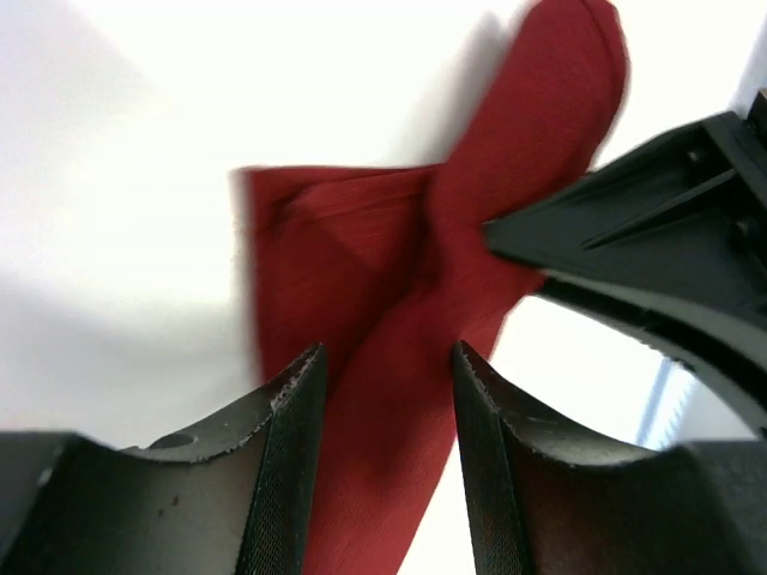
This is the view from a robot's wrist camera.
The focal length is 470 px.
### Where does the rolled napkin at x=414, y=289 sit laterally compared with the fingertips?
1.1 centimetres right

### How far from the camera would you say the rolled napkin is?
17.4 centimetres

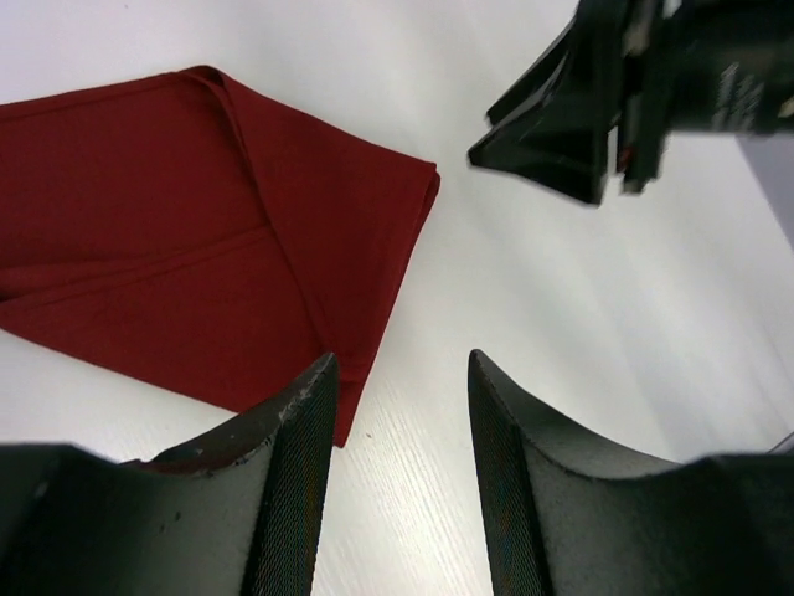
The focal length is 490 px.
### Where does the napkin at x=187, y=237 sit laterally compared with the fingertips?
15.6 centimetres left

### How far from the camera would you say the napkin is?
35.4 centimetres

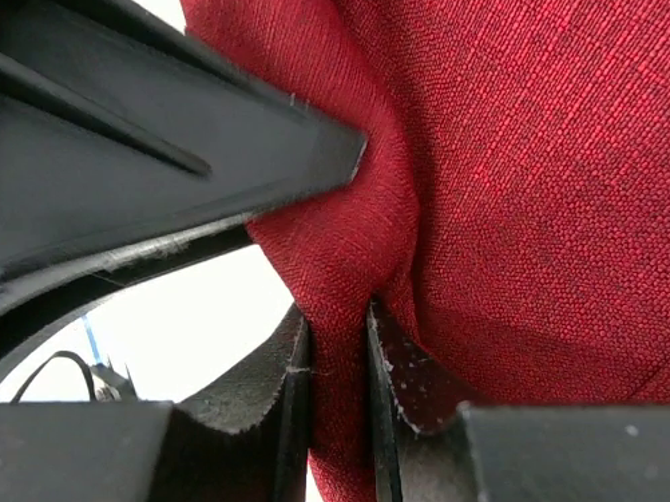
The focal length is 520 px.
### Where does the napkin at x=563, y=114 sit laterally compared with the fingertips?
4.6 centimetres right

### How far from the camera would you say the napkin at x=563, y=114 is?
10.4 centimetres

